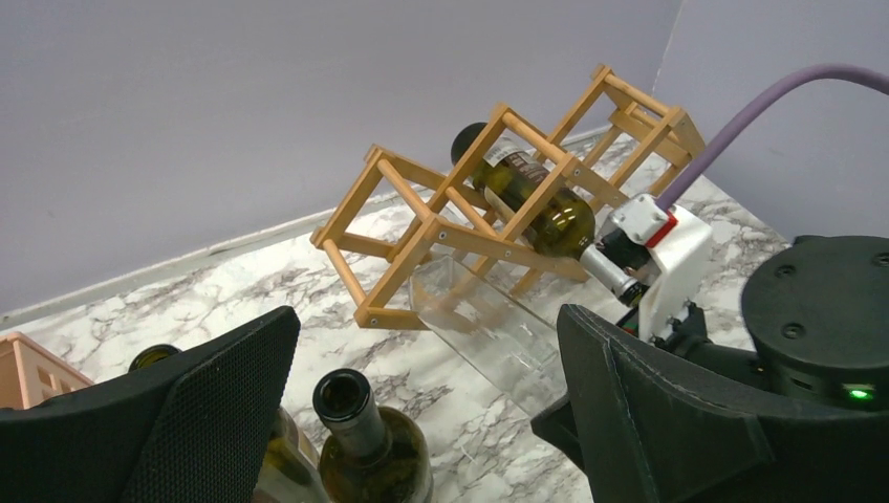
If pixel size alone were used to judge real size, would that method overestimate or underestimate the wine bottle near (374, 468) relative to the green bottle near (507, 175)?
A: underestimate B: overestimate
B: overestimate
In a depth image where larger numbers mean farther from the camera, which would have the smaller value, the green bottle near (507, 175) or the wine bottle near (374, 468)?
A: the wine bottle B: the green bottle
A: the wine bottle
Turn this photo upside down. Is the gripper then to the right or left of the green bottle near (507, 175)?
A: right B: left
A: right
